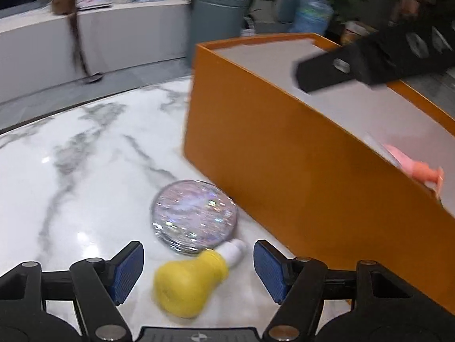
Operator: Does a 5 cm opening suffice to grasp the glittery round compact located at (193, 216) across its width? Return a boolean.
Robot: false
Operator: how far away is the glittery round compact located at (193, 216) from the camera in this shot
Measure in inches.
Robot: Roughly 9 in from the viewpoint.
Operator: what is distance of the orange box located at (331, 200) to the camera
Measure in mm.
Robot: 184 mm or so.
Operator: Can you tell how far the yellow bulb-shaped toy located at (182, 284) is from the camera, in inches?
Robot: Somewhere near 7 in.
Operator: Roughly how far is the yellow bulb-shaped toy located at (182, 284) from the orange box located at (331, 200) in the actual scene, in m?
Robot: ~0.11 m
